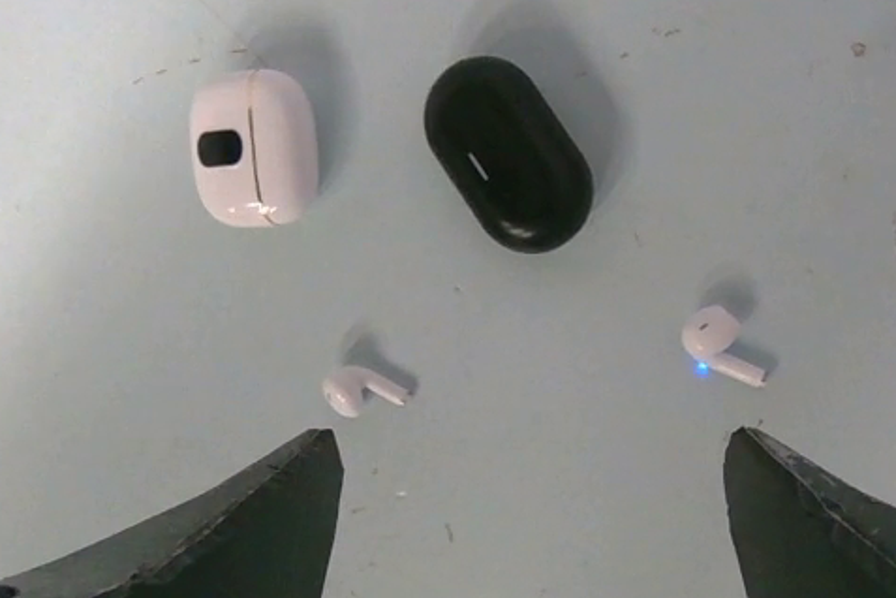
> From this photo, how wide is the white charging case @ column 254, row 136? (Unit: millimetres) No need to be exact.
43
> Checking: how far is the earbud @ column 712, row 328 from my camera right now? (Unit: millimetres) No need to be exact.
260
